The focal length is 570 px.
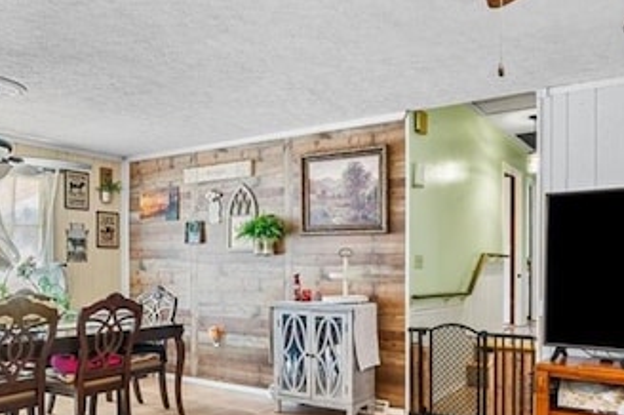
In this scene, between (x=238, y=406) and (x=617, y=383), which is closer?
(x=617, y=383)

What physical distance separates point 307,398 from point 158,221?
2.61 meters

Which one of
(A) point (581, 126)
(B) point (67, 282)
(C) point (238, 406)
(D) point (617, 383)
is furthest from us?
(B) point (67, 282)

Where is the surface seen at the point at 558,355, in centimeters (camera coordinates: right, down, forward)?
(141, 85, 311)

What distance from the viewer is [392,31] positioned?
2886 mm

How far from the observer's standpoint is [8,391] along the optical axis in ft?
10.1

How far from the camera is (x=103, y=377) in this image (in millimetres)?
3537

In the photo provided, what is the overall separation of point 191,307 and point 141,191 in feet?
4.47

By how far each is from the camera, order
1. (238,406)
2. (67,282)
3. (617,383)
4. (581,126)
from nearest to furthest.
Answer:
(617,383), (581,126), (238,406), (67,282)

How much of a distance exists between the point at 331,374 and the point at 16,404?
203cm

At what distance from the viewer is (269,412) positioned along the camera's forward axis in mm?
4312

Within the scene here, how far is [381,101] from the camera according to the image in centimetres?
406

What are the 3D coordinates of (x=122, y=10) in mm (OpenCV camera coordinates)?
(-839, -859, 2695)

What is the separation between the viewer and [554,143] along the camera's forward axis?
364 cm

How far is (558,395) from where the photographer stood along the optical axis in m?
2.92

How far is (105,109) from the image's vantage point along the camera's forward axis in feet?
14.1

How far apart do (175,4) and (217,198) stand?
2.86 metres

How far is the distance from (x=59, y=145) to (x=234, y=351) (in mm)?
2533

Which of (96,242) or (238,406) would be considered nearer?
(238,406)

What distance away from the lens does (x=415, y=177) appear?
4.34m

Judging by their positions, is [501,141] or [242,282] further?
[501,141]

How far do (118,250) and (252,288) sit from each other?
1.78m

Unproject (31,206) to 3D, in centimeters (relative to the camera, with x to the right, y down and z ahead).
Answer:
(-254, 2, 529)
